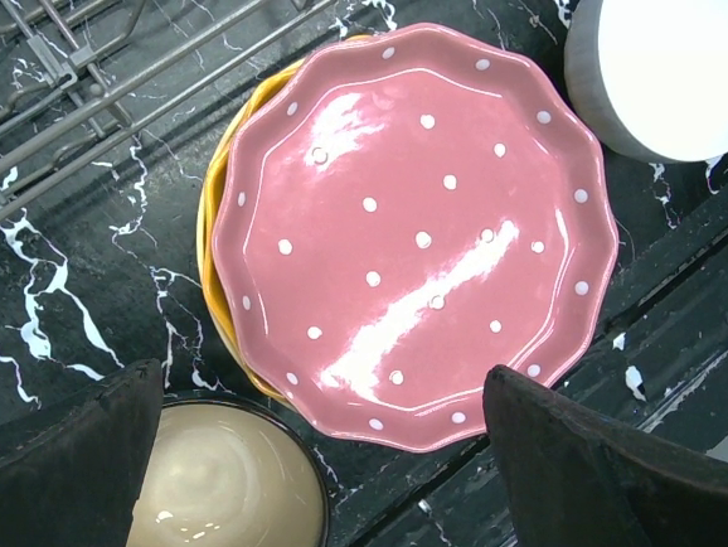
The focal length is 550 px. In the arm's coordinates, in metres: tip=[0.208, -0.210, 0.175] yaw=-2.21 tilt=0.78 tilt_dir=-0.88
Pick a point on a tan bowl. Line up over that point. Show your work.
Tan bowl: pixel (229, 526)
Spot straight below the gripper: (269, 317)
Gap right in the picture ≈ -0.020 m
Gap up in the picture ≈ -0.117 m
Picture right, in the arm's axes = (cos(yaw), sin(yaw)) = (cos(-2.21), sin(-2.21)) = (-0.597, -0.803)
Picture up, in the arm's axes = (-sin(yaw), cos(yaw)) = (0.803, -0.597)
Move = gap right * picture right + gap up * picture up = -0.020 * (-0.597, -0.803) + (-0.117) * (0.803, -0.597) = (-0.082, 0.086) m
Target = tip + move = (0.208, -0.210) + (-0.082, 0.086) = (0.126, -0.124) m
Distance to move = sqrt((-0.082)^2 + 0.086^2) = 0.119 m
Lined up before the move (within 0.02 m)? 0.119 >= 0.02, so no
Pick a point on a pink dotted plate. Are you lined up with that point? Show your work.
Pink dotted plate: pixel (415, 240)
Spot straight below the gripper: (269, 317)
Gap right in the picture ≈ 0.071 m
Gap up in the picture ≈ 0.035 m
Picture right, in the arm's axes = (cos(yaw), sin(yaw)) = (cos(-2.21), sin(-2.21)) = (-0.597, -0.803)
Picture up, in the arm's axes = (-sin(yaw), cos(yaw)) = (0.803, -0.597)
Move = gap right * picture right + gap up * picture up = 0.071 * (-0.597, -0.803) + 0.035 * (0.803, -0.597) = (-0.014, -0.078) m
Target = tip + move = (0.208, -0.210) + (-0.014, -0.078) = (0.194, -0.288) m
Distance to move = sqrt((-0.014)^2 + (-0.078)^2) = 0.079 m
Lined up (within 0.02 m)? 0.079 >= 0.02, so no
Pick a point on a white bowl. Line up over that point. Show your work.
White bowl: pixel (678, 63)
Spot straight below the gripper: (269, 317)
Gap right in the picture ≈ 0.203 m
Gap up in the picture ≈ 0.124 m
Picture right, in the arm's axes = (cos(yaw), sin(yaw)) = (cos(-2.21), sin(-2.21)) = (-0.597, -0.803)
Picture up, in the arm's axes = (-sin(yaw), cos(yaw)) = (0.803, -0.597)
Move = gap right * picture right + gap up * picture up = 0.203 * (-0.597, -0.803) + 0.124 * (0.803, -0.597) = (-0.022, -0.237) m
Target = tip + move = (0.208, -0.210) + (-0.022, -0.237) = (0.186, -0.447) m
Distance to move = sqrt((-0.022)^2 + (-0.237)^2) = 0.238 m
Lined up before the move (within 0.02 m)? 0.238 >= 0.02, so no
